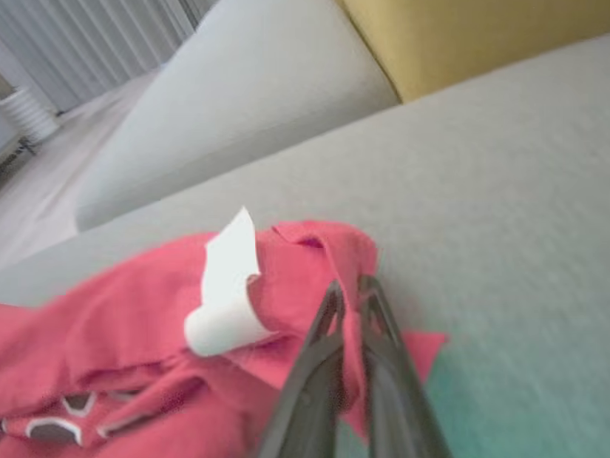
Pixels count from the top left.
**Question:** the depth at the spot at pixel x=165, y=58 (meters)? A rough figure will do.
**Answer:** 3.53 metres

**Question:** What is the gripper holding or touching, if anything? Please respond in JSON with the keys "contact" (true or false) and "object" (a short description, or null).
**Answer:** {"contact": true, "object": "red fabric"}

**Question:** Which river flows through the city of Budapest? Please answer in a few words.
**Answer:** The Danube

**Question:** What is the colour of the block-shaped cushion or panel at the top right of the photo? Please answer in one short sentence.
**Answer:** It is mustard yellow.

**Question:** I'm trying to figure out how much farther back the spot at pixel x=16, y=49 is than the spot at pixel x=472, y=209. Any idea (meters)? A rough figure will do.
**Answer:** 3.28 metres

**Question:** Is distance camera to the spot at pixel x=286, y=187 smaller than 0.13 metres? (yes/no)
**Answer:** No

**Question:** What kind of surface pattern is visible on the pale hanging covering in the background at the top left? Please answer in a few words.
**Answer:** Vertical folds or slats

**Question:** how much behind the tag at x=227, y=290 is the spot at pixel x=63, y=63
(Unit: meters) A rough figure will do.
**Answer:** 3.45 metres

